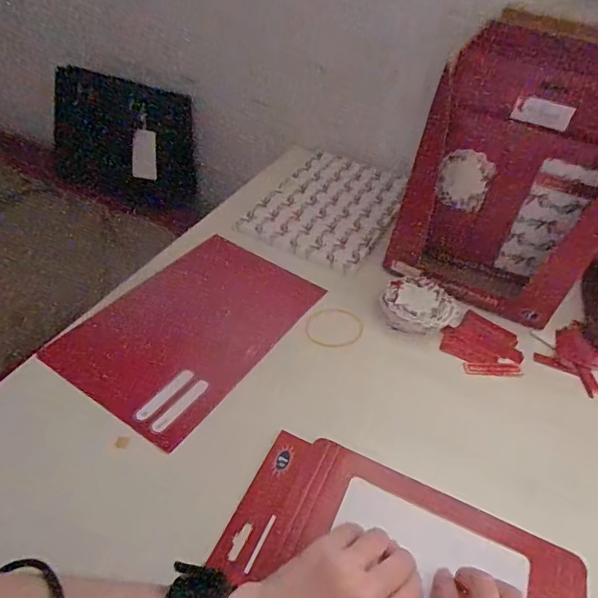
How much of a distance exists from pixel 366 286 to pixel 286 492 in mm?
270

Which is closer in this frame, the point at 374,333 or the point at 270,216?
the point at 374,333

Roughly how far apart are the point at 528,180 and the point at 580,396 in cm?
23.8

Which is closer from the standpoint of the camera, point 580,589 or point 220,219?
point 580,589

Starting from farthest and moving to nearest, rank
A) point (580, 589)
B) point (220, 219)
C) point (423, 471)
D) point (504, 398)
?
point (220, 219), point (504, 398), point (423, 471), point (580, 589)

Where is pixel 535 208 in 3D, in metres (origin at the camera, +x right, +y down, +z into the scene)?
(0.264, -0.101, 0.527)

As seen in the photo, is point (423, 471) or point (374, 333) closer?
point (423, 471)

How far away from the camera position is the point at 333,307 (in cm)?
52.8

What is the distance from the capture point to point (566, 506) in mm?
397

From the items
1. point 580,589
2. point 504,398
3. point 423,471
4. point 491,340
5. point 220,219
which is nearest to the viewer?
point 580,589

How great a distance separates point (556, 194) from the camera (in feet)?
1.688

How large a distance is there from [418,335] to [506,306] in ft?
0.412

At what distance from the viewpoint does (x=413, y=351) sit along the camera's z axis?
502 millimetres

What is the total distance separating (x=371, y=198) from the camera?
2.330 feet

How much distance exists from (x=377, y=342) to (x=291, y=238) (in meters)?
0.192

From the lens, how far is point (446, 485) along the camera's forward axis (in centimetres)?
41.2

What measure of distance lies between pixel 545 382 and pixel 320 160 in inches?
19.19

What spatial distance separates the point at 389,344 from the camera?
1.656ft

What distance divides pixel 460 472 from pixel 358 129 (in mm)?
602

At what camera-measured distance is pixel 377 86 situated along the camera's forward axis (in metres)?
0.780

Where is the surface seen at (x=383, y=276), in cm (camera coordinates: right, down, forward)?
(10.4, -2.8, 58.0)

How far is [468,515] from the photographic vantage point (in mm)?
389

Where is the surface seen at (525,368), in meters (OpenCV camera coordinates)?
(0.241, 0.074, 0.498)
